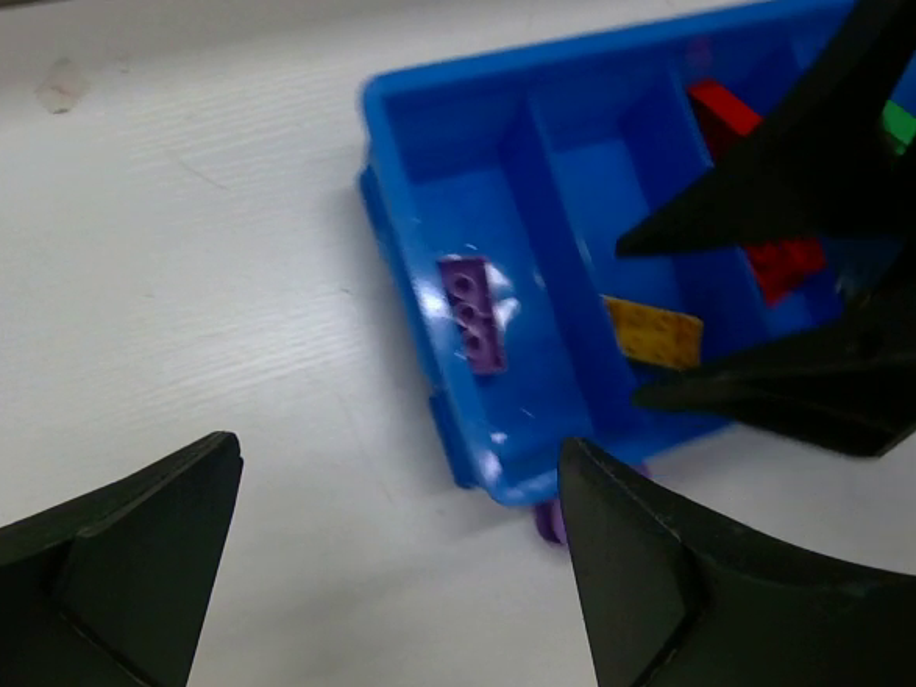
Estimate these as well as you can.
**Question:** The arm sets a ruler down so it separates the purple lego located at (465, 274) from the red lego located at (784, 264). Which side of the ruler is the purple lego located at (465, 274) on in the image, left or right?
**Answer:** left

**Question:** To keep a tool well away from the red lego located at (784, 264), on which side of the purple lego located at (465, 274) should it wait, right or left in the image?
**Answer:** left

